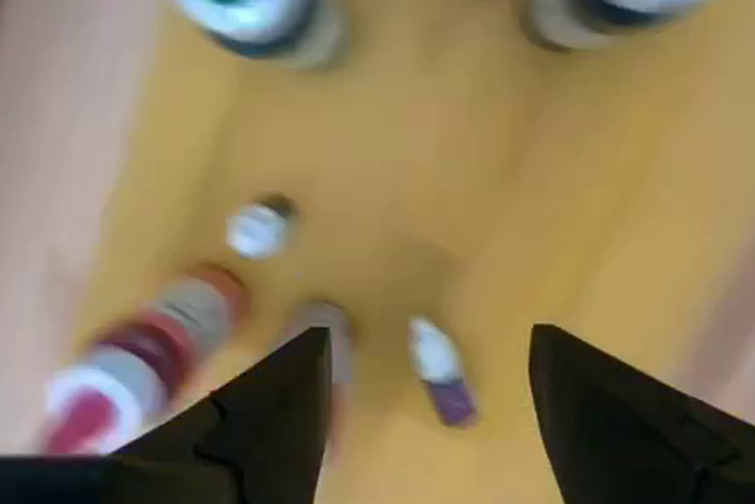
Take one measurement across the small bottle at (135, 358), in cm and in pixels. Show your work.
True span: about 2.9 cm
Edge pixels: (109, 330), (172, 398)
Span in the image = sqrt((172 - 109)^2 + (398 - 330)^2) = 93 px
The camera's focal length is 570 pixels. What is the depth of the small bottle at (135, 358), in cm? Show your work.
Depth = focal length * true span / span in the image = 570 * 2.9 / 93 = 17.8 cm
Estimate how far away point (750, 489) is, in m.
0.051
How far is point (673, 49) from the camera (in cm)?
21.2
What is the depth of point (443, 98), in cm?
22.1
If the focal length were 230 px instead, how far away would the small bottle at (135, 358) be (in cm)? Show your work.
Depth = focal length * true span / span in the image = 230 * 2.9 / 93 = 7.2 cm
